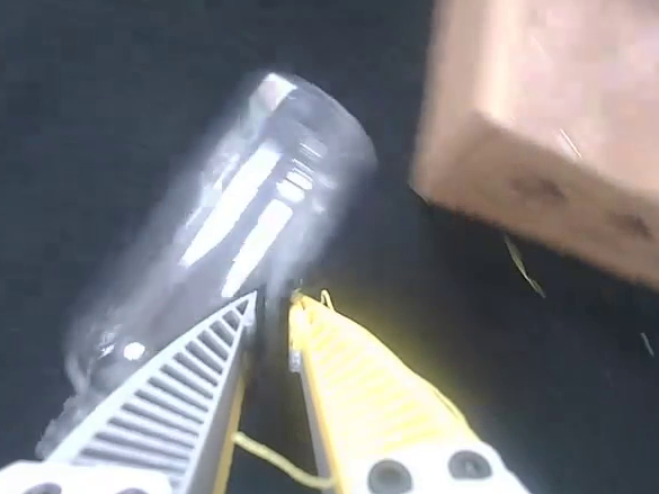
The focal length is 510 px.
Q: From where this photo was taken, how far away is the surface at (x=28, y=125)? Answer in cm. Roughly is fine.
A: Close to 16 centimeters.
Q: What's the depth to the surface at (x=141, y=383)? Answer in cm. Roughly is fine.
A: 10 centimeters.
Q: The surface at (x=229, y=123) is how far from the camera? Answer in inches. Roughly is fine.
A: It's 7 inches away.
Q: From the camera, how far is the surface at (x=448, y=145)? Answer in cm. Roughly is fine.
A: It's roughly 17 centimeters from the lens.
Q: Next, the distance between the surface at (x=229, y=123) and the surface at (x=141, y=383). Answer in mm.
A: Approximately 110 millimeters.
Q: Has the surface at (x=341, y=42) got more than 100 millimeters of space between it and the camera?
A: yes
